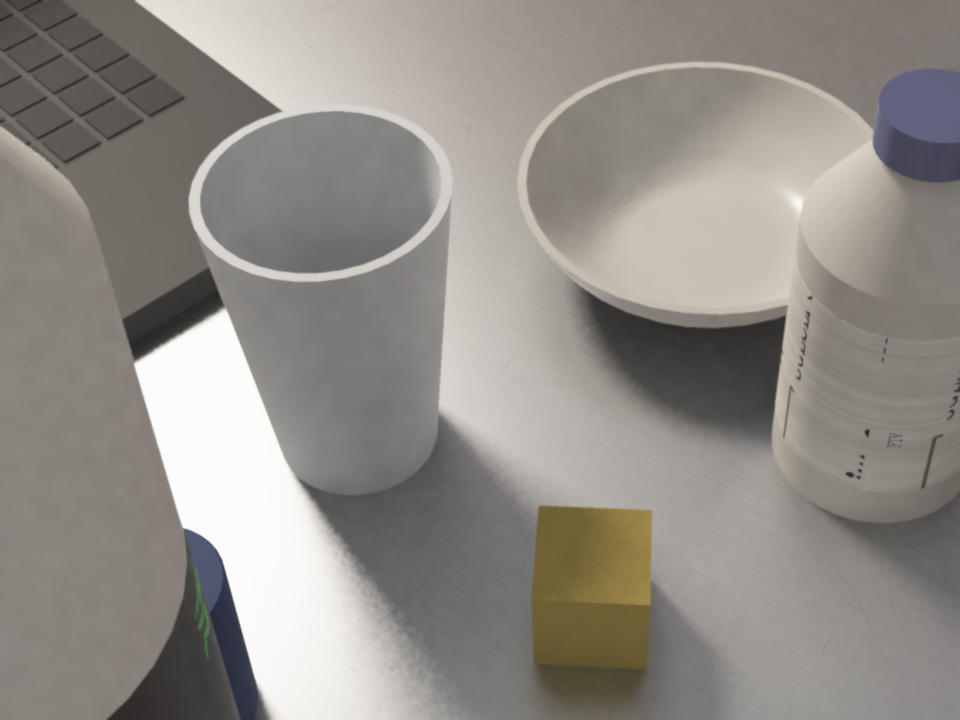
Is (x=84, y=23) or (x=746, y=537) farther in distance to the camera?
(x=84, y=23)

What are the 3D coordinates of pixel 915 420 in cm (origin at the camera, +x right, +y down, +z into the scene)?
(12.3, 1.7, 46.9)

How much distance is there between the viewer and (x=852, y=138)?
0.581 metres

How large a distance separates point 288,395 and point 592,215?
0.515 ft

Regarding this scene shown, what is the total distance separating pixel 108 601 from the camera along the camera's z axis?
0.914ft

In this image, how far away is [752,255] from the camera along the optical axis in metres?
0.579

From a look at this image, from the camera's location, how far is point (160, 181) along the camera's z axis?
0.608m

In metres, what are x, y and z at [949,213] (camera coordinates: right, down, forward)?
(0.121, -0.038, 0.429)

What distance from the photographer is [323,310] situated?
1.464 ft

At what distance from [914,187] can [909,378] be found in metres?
0.057

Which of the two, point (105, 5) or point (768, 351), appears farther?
point (105, 5)

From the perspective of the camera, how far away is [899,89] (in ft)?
1.411

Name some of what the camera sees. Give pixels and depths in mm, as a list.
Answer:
- cube (592, 587): 455 mm
- cup (341, 328): 453 mm

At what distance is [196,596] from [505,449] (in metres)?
0.218

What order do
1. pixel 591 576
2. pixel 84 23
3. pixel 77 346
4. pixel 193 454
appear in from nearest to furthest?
pixel 77 346, pixel 591 576, pixel 193 454, pixel 84 23

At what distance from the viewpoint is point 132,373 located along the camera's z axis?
0.279 m

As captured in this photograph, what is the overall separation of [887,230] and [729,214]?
0.531ft

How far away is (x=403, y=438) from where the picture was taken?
0.506 m
